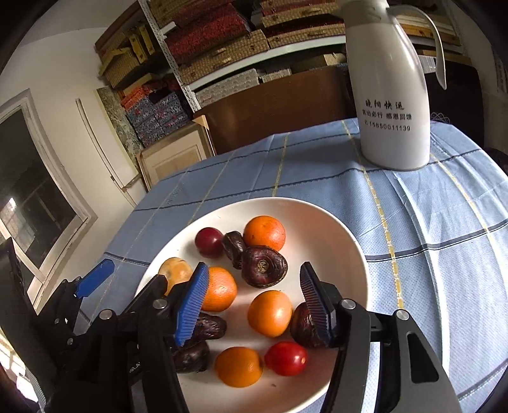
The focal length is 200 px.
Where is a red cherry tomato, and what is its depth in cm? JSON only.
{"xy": [286, 357], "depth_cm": 10.8}
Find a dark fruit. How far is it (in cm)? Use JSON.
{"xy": [263, 267], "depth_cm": 17.7}
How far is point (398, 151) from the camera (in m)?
0.230
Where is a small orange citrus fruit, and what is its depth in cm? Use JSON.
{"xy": [238, 366], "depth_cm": 10.9}
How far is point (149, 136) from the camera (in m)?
1.278
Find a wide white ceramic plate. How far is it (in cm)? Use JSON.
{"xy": [318, 238], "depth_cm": 19.9}
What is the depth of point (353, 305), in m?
0.071
